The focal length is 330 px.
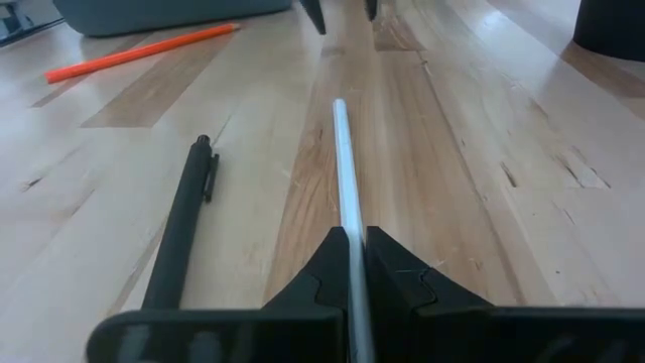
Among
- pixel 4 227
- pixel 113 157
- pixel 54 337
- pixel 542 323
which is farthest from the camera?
pixel 113 157

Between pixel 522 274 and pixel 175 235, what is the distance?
0.100m

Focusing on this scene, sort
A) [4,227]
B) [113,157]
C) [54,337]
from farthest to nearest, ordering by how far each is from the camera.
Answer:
[113,157] → [4,227] → [54,337]

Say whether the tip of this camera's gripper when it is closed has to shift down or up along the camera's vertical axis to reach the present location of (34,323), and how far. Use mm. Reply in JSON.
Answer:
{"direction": "down", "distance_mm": 19}

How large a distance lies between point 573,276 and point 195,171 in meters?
0.124

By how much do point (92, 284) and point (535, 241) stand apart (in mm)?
128

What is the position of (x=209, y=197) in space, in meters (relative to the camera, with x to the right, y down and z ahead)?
(-0.041, 0.005, 0.117)

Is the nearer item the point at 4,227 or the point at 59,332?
the point at 59,332

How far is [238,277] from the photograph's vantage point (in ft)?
0.305

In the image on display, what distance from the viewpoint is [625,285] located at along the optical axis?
85 millimetres

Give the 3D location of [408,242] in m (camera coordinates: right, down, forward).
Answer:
(0.026, 0.018, 0.098)

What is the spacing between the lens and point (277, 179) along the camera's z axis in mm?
124

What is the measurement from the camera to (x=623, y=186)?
10.9 centimetres

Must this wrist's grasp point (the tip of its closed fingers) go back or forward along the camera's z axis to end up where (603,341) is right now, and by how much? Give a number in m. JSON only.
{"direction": "back", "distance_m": 0.074}

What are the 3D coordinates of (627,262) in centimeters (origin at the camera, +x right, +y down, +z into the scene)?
(8.4, 2.2, 8.9)

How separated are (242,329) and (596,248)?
104 mm

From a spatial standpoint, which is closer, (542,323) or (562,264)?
(542,323)

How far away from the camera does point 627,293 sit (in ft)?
0.274

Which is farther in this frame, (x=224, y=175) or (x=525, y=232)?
(x=224, y=175)

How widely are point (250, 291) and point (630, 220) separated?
0.379 feet

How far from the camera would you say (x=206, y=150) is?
5.22 inches

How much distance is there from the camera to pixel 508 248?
93mm

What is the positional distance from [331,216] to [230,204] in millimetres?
36

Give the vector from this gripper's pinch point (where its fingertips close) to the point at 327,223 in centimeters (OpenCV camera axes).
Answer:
(-0.9, -0.5, -0.2)

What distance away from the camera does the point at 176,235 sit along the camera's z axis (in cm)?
10.0

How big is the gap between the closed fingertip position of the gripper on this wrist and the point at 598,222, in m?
0.074

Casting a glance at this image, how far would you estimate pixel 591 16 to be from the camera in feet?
0.758
